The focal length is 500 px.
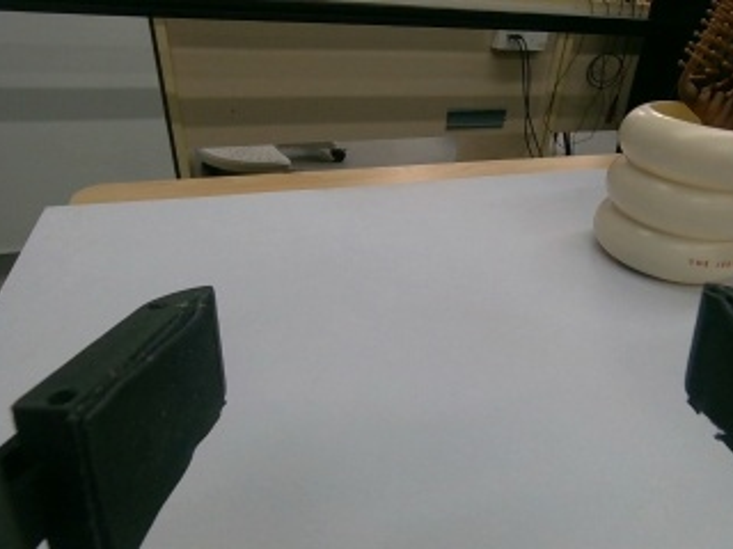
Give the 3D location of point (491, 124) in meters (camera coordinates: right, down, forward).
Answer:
(0.407, -0.487, 1.589)

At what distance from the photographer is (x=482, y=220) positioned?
382 millimetres

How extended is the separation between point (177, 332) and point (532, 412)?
179 mm

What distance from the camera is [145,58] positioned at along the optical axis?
3.963ft

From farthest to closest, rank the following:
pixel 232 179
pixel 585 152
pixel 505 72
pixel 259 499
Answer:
pixel 585 152 > pixel 505 72 > pixel 232 179 > pixel 259 499

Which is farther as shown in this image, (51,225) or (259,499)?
(51,225)

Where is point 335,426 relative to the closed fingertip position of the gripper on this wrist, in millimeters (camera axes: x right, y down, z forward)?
(-30, 56, 96)

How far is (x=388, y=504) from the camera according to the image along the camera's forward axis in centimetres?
17.9

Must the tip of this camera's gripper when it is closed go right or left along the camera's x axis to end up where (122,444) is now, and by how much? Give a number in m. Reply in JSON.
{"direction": "left", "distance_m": 0.049}

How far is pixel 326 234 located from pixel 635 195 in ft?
0.675

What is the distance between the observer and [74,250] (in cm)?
32.3

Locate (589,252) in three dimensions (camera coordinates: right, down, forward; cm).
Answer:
(16.0, -1.6, 34.4)

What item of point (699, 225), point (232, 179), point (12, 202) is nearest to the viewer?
point (699, 225)

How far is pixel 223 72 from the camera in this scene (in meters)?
1.295

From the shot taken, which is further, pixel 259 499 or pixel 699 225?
pixel 699 225

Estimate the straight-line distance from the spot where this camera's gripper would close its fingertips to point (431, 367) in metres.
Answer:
0.134

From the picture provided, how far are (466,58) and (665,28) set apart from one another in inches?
21.07

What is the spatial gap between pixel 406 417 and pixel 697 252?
21.7 centimetres

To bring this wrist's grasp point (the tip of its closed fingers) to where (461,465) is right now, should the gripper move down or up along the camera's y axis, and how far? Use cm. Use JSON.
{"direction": "down", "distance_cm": 6.8}

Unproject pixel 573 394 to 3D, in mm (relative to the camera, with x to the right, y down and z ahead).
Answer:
(97, 56, 226)

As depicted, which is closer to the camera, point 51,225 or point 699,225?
point 699,225

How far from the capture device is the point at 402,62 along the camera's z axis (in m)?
1.406

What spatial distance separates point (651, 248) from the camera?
1.000ft

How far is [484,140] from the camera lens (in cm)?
161.8

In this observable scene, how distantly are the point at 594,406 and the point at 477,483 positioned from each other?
0.073 metres

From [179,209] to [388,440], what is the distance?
0.257 metres

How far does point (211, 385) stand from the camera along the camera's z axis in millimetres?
90
